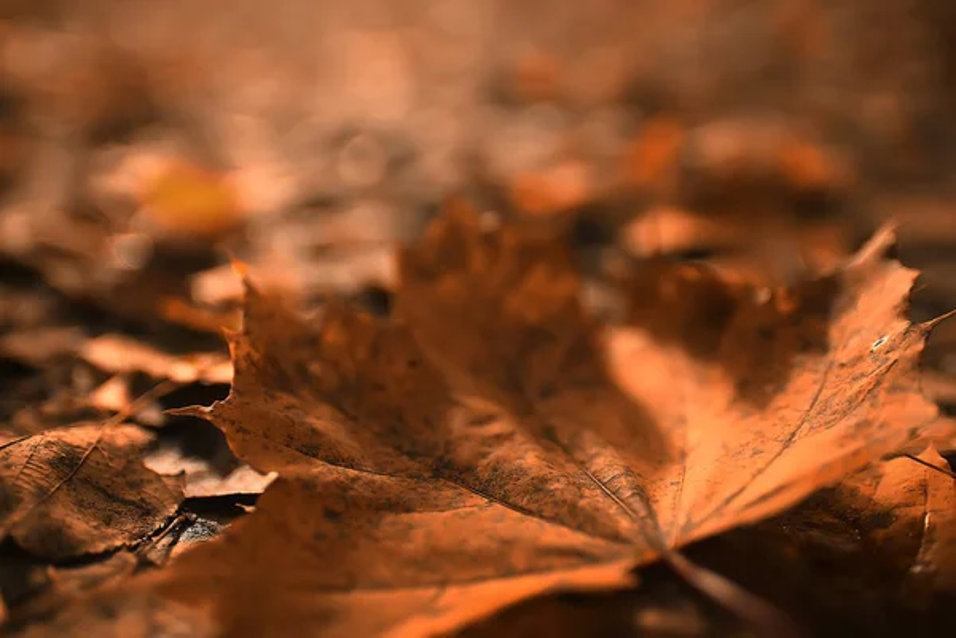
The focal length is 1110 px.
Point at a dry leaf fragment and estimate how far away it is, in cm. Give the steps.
Position in the image: (529, 431)
Edges: (58, 622), (924, 335)
Apparent size = sqrt((924 - 58)**2 + (622 - 335)**2) = 912 px
Actual size ~ 13.0 cm
Distance = focal length * actual size / apparent size = 1110 * 13.0 / 912 = 15.8 cm
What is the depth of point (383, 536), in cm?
14.3
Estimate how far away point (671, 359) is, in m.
0.183
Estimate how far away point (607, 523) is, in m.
0.145
